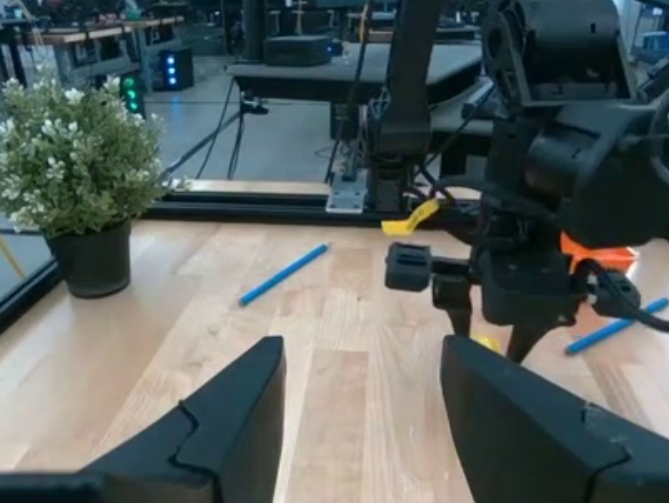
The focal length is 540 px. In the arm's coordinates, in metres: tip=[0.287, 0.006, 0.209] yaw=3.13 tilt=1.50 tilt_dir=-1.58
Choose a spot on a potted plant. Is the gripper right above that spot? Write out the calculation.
Potted plant: at (72, 182)
Going straight down, the gripper lands: below the picture
Error right in the picture ≈ -0.228 m
Error up in the picture ≈ 0.369 m
Picture right, in the arm's axes = (cos(yaw), sin(yaw)) = (cos(3.13), sin(3.13)) = (-1.000, 0.012)
Picture up, in the arm's axes = (-sin(yaw), cos(yaw)) = (-0.012, -1.000)
Move = error right × picture right + error up × picture up = -0.228 × (-1.000, 0.012) + 0.369 × (-0.012, -1.000) = (0.224, -0.372) m
Goal = tip + move = (0.287, 0.006) + (0.224, -0.372) = (0.511, -0.366) m
Distance to move = √(0.224² + (-0.372)²) = 0.434 m
Lined up (within 0.02 m)? 0.434 ≥ 0.02, so no
